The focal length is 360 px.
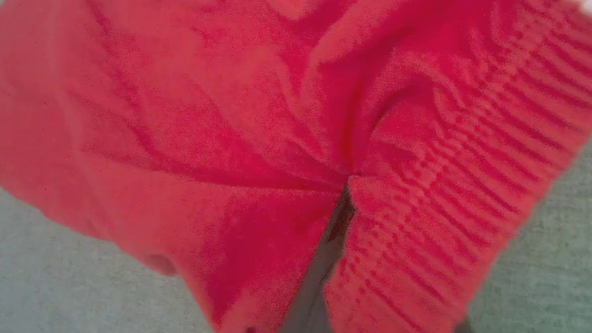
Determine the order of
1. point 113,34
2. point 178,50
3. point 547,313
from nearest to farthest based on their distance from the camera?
point 547,313, point 178,50, point 113,34

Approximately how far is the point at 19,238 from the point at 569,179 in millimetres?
245

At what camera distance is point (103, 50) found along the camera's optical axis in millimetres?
157

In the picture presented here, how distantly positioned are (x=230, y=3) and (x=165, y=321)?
0.385 ft

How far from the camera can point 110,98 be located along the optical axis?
148 mm

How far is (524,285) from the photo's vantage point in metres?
0.081

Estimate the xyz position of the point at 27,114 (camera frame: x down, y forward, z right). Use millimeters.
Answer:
(-24, 183, -121)

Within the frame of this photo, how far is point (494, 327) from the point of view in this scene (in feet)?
0.275

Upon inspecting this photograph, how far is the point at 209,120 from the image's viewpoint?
0.123 metres

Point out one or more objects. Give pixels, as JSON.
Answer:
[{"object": "ribbed elastic waistband", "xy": [464, 184]}]

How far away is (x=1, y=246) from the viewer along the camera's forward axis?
216mm

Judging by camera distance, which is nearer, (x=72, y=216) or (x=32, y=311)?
(x=72, y=216)

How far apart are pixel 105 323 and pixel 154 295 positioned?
3.2 centimetres

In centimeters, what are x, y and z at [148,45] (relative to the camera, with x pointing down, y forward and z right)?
(-4.6, 14.7, -5.6)

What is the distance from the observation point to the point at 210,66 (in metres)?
0.126

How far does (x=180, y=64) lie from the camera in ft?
0.444

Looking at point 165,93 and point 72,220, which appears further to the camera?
point 72,220

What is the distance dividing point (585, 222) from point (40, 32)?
0.244 meters
